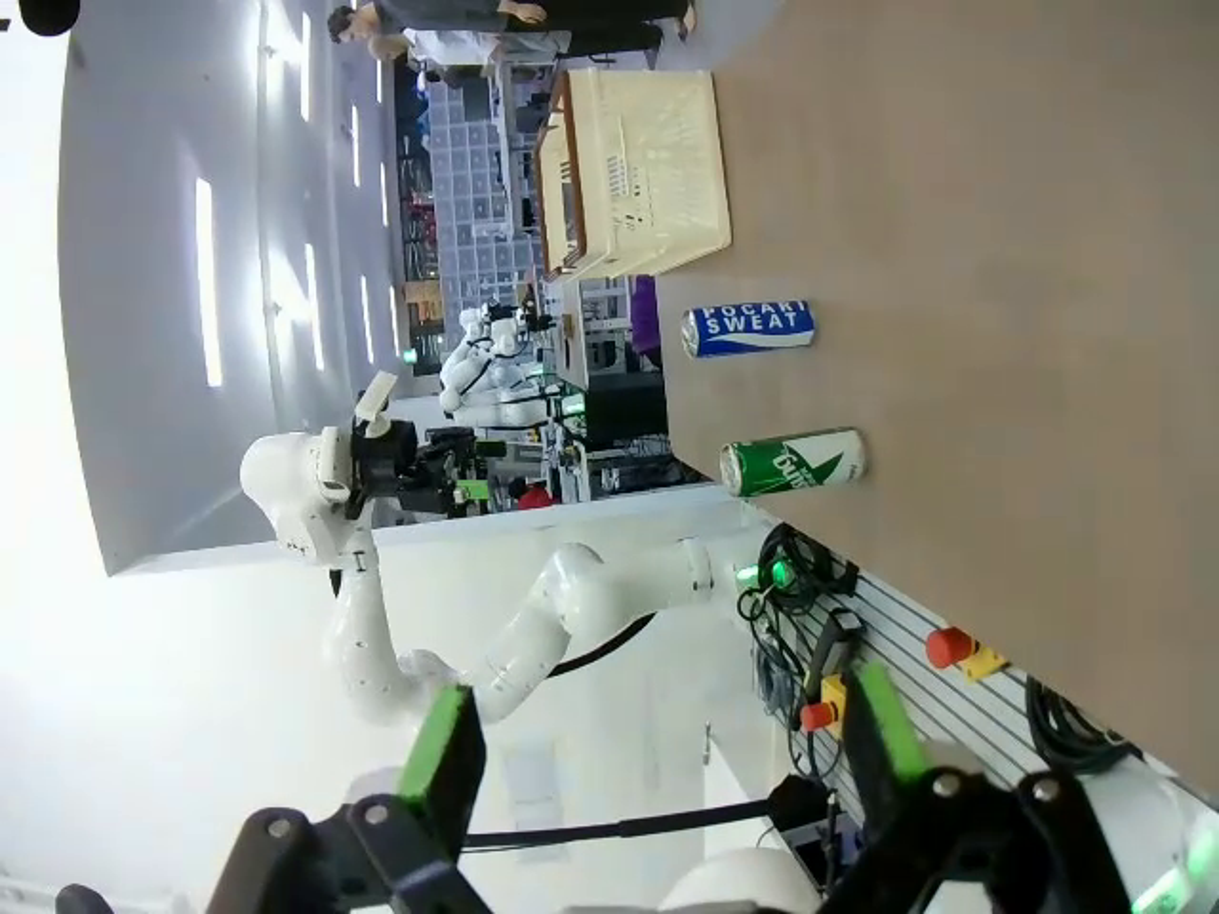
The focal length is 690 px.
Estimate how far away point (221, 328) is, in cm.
306.9
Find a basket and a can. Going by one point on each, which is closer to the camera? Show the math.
Basket: at (633, 198), depth: about 83.4 cm
Can: at (755, 324), depth: about 68.2 cm
Comparison: 68.2 < 83.4
Closer to the camera: can
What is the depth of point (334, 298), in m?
4.95
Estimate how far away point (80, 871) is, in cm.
192.7
